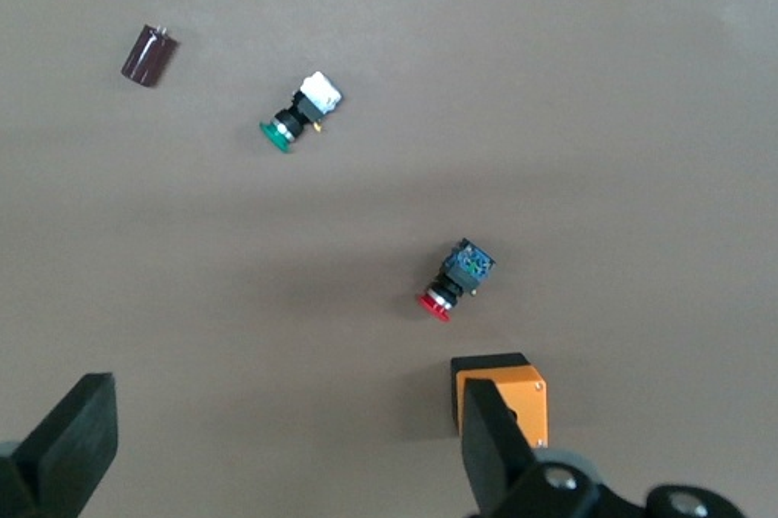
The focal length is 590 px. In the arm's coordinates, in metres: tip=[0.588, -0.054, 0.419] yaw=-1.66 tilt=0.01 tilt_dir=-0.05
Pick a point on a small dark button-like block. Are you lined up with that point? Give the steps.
Small dark button-like block: at (154, 47)
Where the gripper would land: (318, 193)
Offset right in the picture ≈ -0.148 m
Offset up in the picture ≈ 0.139 m
Picture right, in the arm's axes = (cos(yaw), sin(yaw)) = (cos(-1.66), sin(-1.66)) = (-0.089, -0.996)
Picture up, in the arm's axes = (-sin(yaw), cos(yaw)) = (0.996, -0.089)
Move = offset right · picture right + offset up · picture up = -0.148 · (-0.089, -0.996) + 0.139 · (0.996, -0.089) = (0.152, 0.135) m
Goal = tip + move = (0.588, -0.054) + (0.152, 0.135) = (0.740, 0.081) m
Length of the move = √(0.152² + 0.135²) = 0.203 m
Lined up (within 0.02 m)? 0.203 ≥ 0.02, so no
